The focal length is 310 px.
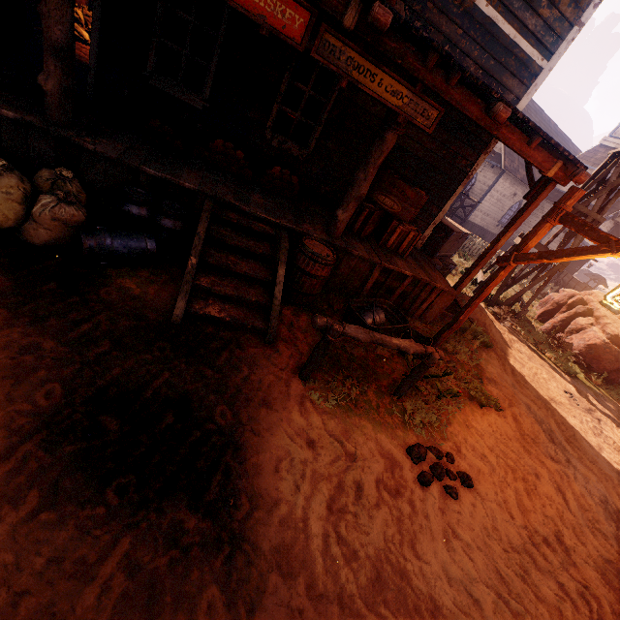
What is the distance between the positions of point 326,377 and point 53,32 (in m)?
4.87

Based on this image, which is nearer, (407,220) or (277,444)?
(277,444)

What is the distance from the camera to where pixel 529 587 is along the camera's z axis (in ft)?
10.3

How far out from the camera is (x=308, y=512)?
270 cm

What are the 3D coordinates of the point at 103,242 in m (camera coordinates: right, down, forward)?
(-2.43, -0.79, 3.65)

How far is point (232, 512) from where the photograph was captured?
7.97ft

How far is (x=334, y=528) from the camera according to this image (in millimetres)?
2711

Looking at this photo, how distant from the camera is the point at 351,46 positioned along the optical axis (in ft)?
12.0

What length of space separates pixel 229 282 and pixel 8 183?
251 cm

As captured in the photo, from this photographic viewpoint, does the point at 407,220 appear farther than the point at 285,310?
Yes

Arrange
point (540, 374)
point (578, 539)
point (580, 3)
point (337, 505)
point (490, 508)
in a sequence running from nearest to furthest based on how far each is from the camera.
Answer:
point (337, 505) → point (490, 508) → point (578, 539) → point (580, 3) → point (540, 374)

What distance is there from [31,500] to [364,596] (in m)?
2.46

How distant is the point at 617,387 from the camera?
10.1 m

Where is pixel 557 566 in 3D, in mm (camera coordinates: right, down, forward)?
(2785, 2883, 3488)

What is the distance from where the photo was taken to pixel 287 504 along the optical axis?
105 inches

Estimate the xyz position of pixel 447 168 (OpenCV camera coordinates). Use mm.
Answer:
(2992, -3097, 6766)

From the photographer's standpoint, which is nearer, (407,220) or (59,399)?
(59,399)

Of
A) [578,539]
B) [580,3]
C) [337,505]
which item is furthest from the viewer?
[580,3]

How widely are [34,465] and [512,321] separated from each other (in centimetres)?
1129

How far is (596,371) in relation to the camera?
9938 millimetres

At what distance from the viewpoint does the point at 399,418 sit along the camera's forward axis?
13.8 ft

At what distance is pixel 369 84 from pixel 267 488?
472 centimetres

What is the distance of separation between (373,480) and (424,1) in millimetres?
7087
